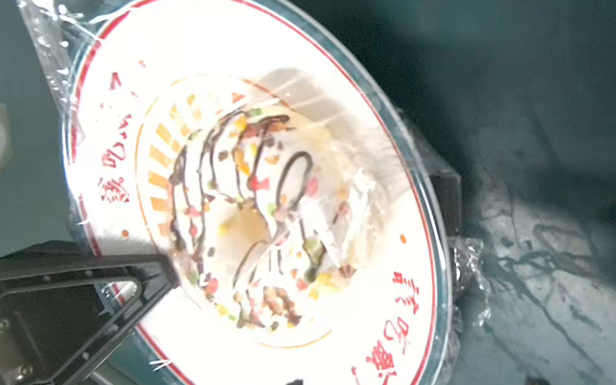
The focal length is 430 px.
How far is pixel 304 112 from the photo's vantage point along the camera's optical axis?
0.130 meters

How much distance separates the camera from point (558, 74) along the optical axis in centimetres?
9.9

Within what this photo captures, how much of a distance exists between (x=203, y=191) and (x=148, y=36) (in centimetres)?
5.5

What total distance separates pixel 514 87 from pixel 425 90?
28mm

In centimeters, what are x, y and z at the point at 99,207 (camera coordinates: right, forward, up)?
(-8.8, 21.2, -0.5)

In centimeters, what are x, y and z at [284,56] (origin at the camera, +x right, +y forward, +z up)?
(-0.6, 12.7, 3.7)

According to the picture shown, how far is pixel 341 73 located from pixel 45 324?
0.174 metres

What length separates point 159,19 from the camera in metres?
0.159

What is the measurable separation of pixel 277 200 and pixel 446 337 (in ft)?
0.216

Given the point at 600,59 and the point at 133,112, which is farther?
the point at 133,112

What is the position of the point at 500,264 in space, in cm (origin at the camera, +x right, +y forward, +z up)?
(6.0, 12.5, -2.1)

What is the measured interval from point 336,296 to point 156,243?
89mm

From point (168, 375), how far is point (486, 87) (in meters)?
0.201

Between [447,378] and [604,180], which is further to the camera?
[447,378]

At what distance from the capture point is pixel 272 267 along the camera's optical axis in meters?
0.158

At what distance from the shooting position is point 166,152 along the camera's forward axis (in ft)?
0.589

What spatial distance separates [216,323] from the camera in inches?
7.71

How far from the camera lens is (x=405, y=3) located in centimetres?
12.4

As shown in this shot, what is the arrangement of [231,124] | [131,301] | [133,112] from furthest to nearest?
[131,301] > [133,112] > [231,124]

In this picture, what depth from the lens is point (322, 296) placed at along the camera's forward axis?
5.93 inches

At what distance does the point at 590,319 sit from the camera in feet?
0.361

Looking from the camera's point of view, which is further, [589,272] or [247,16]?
[247,16]

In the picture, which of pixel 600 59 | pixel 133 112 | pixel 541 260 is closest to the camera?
pixel 600 59
